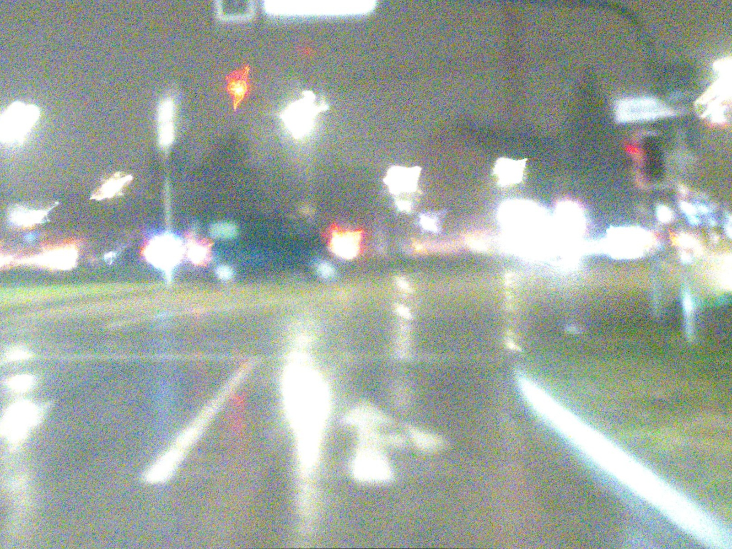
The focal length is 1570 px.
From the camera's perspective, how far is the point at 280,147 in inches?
1040

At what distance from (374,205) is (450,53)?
2822mm

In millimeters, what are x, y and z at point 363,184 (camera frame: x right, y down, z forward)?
(-34, -1506, 26381)

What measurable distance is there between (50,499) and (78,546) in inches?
65.0

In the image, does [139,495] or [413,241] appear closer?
[139,495]

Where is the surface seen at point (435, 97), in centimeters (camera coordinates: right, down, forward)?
(116, -294, 2619)

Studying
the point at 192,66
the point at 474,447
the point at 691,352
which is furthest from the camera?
the point at 192,66

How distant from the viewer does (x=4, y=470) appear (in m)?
10.3

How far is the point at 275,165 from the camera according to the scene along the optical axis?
26254mm

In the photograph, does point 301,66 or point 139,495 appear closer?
point 139,495

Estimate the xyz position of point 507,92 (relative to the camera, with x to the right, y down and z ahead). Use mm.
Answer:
(2369, -3027, 26289)

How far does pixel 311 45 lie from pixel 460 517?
59.5 feet

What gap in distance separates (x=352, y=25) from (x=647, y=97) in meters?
5.03

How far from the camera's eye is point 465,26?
26.0 m

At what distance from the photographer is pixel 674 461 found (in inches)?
390

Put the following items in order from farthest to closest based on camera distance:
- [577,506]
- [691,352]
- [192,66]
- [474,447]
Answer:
1. [192,66]
2. [691,352]
3. [474,447]
4. [577,506]

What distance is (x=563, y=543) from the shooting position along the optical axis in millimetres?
8143

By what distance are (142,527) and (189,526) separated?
28 centimetres

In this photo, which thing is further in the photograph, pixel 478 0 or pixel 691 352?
pixel 478 0

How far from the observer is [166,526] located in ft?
28.4

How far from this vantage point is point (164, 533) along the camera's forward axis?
8228 millimetres

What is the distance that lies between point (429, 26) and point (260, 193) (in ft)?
13.0

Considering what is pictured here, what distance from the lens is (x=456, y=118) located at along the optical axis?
26.3 meters
